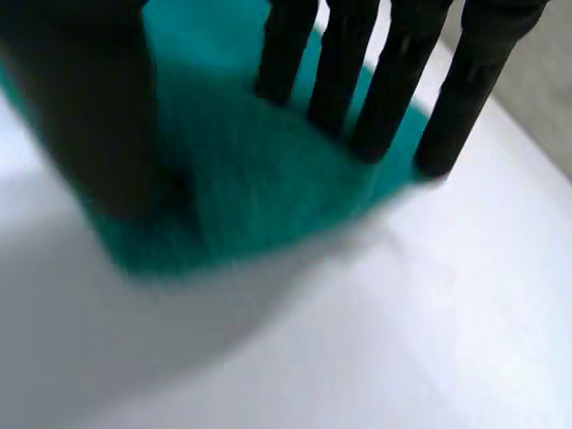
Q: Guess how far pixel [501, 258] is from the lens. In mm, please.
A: ~297 millimeters
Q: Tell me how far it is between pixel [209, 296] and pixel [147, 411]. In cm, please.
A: ~4.1 centimeters
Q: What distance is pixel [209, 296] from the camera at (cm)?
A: ~14.0 centimeters
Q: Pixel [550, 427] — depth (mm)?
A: ~206 millimeters
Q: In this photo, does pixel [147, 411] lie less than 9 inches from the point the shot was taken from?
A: yes
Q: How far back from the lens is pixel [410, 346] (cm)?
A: ~18.3 centimeters
